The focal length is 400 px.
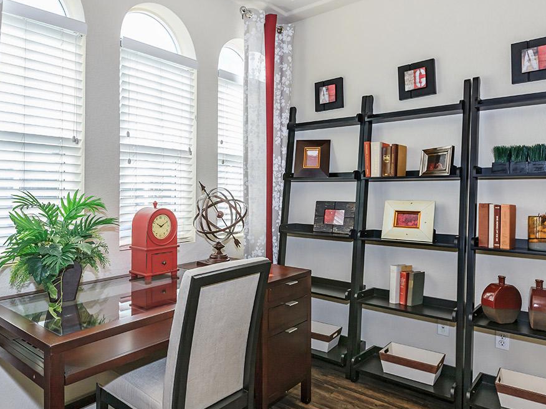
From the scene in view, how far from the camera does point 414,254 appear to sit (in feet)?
9.70

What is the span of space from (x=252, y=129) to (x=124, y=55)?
110 centimetres

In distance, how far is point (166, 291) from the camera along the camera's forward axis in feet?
6.48

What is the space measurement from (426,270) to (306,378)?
114cm

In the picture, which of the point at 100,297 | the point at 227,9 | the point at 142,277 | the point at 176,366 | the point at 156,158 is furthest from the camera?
the point at 227,9

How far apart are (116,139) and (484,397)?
2.66 metres

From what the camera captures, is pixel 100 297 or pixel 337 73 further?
pixel 337 73

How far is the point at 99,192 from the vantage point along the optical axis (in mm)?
2228

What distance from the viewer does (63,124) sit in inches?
83.1

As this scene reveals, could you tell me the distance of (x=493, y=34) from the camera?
2.64 metres

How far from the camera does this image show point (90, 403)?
216 cm

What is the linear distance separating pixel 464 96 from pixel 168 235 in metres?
2.02

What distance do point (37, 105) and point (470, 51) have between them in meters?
2.67

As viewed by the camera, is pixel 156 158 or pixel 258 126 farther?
pixel 258 126

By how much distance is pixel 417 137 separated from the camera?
2950 mm

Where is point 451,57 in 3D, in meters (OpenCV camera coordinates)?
(1.21, -1.00, 2.81)

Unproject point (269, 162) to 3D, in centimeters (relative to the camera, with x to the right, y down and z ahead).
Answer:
(-3, -34, 326)

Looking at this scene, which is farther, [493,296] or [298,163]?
[298,163]

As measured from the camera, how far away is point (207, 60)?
291 centimetres

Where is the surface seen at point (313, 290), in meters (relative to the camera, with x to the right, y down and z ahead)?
(0.30, 0.65, 3.04)

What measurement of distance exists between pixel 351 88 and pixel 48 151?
7.46ft

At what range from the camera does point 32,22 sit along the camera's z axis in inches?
77.2

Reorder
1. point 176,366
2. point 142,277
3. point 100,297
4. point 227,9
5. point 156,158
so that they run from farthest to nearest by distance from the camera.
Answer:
1. point 227,9
2. point 156,158
3. point 142,277
4. point 100,297
5. point 176,366
